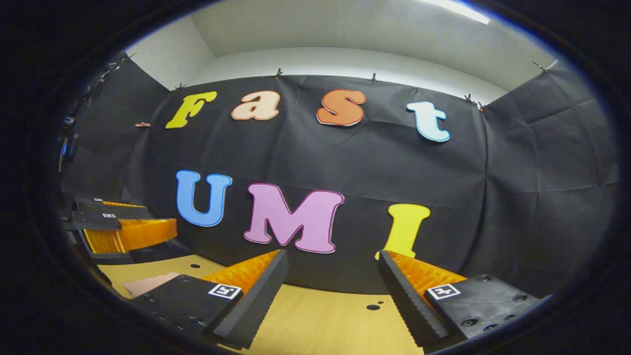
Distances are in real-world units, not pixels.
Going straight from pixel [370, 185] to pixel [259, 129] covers 20.4 in.
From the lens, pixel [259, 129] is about 28.3 in away.
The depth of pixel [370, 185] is 23.8 in.
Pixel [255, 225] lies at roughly 25.6 in from the camera.
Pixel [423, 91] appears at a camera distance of 25.0 in.
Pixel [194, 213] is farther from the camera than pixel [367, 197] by 4.9 in.
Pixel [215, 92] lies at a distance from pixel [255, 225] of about 33.8 in.
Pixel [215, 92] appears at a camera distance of 30.6 in.
